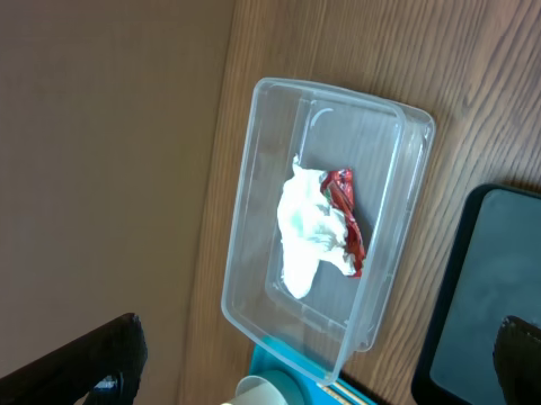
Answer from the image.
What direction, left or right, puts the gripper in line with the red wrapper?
Right for the red wrapper.
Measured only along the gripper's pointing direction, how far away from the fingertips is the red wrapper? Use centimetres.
About 36.2 centimeters.
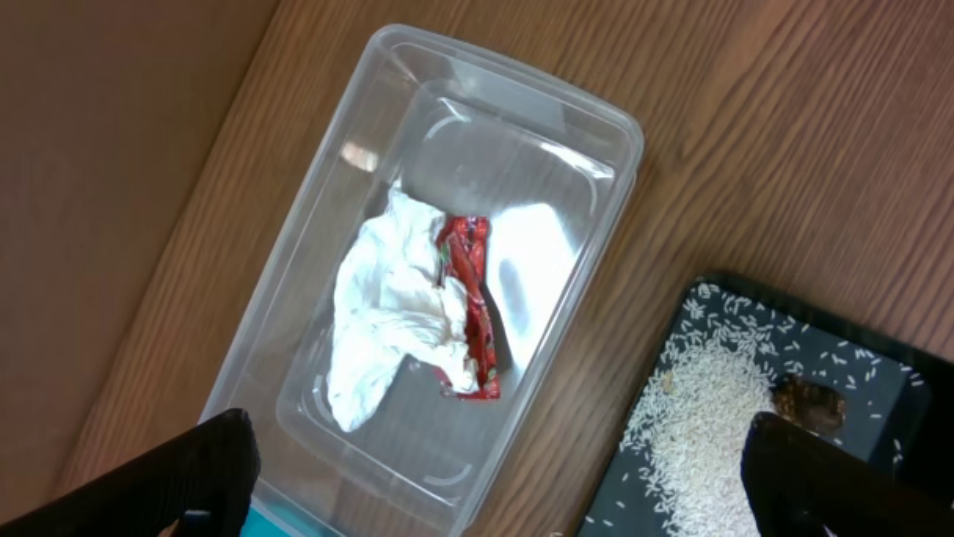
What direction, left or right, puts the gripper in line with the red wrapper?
Left for the red wrapper.
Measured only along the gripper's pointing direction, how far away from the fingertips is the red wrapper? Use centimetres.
About 28.5 centimeters.
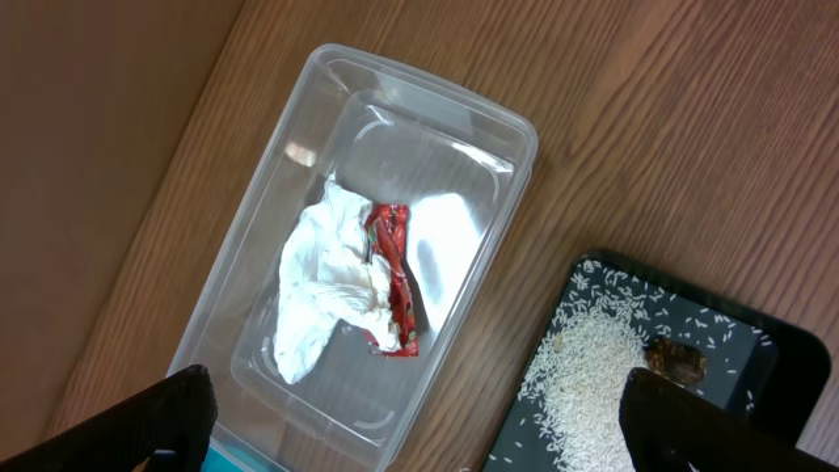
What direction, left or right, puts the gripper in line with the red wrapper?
Left for the red wrapper.
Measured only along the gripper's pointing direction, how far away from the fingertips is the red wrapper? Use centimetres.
About 28.5 centimeters.
